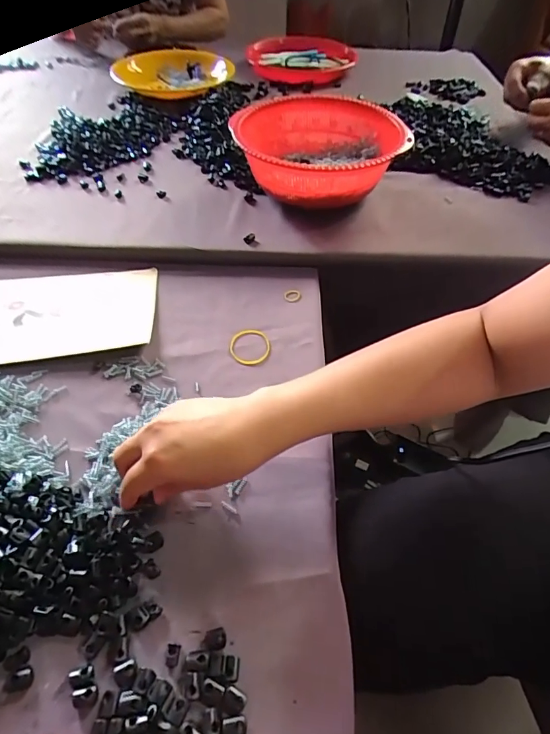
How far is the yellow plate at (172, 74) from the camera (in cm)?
82.7
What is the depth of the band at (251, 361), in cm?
49.3
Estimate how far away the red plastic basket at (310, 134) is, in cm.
63.9
